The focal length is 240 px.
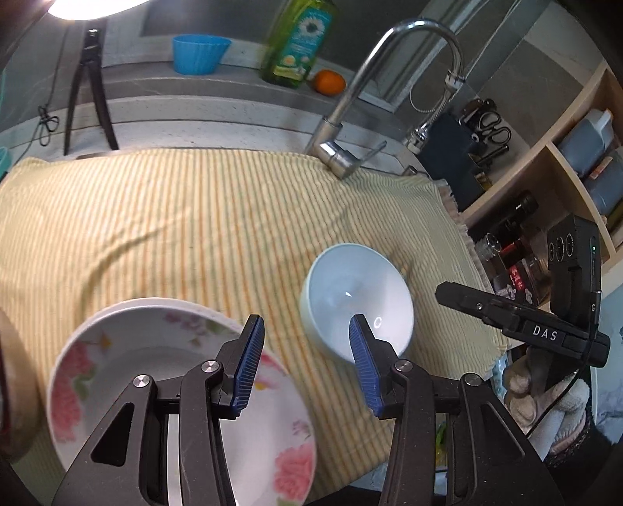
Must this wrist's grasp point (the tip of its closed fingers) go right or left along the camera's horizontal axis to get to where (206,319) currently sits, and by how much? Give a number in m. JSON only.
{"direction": "left", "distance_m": 0.063}

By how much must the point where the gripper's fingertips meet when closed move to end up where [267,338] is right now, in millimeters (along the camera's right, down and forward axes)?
(-35, 35, 67)

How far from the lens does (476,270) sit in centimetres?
42.0

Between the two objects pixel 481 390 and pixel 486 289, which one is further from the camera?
pixel 486 289

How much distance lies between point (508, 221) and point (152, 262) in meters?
0.691

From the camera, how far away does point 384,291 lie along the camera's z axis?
8.89 inches

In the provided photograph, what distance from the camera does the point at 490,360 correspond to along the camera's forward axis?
12.73 inches

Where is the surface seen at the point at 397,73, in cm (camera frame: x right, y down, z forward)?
(26.9, -55.2, 51.9)

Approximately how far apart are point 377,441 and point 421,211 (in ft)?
1.288

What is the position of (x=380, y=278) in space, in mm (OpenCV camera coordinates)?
(71, 20, 227)

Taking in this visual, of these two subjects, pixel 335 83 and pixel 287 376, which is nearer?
pixel 287 376

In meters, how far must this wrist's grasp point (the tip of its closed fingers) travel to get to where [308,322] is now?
0.042

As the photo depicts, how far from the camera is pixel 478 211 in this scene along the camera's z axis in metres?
0.445

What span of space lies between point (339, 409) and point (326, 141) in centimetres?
35.4

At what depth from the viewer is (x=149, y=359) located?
121mm

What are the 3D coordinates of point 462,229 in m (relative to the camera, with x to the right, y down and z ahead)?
(0.347, -0.064, 0.452)

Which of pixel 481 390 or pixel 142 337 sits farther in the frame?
pixel 142 337

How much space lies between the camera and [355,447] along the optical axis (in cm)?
17.4

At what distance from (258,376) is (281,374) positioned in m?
0.015

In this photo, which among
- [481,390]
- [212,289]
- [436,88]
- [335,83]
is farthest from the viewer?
[436,88]

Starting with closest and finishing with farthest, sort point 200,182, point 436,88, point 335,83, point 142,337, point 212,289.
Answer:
point 142,337, point 212,289, point 200,182, point 335,83, point 436,88

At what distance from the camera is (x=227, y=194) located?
0.842 feet

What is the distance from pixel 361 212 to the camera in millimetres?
344

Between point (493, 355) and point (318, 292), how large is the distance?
41.1 cm

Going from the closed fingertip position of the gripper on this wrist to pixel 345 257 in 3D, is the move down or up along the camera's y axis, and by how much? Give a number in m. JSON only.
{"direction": "up", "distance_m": 0.036}

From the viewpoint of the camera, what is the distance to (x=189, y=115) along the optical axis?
34.1 cm

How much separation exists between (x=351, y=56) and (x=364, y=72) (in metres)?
0.367
